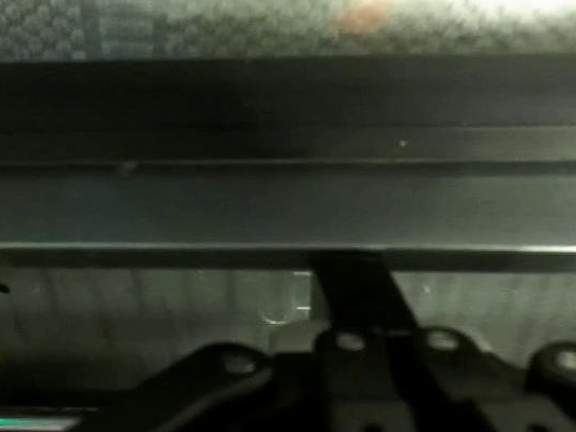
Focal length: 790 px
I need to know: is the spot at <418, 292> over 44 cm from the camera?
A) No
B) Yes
A)
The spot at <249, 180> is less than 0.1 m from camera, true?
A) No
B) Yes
A)
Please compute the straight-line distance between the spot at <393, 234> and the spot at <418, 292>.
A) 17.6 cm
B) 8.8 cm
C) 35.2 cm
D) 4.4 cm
D)
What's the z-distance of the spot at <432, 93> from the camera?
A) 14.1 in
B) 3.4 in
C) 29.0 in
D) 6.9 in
D)
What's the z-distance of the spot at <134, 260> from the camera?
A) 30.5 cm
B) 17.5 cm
B)
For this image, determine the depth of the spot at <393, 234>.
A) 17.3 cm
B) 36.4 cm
A)
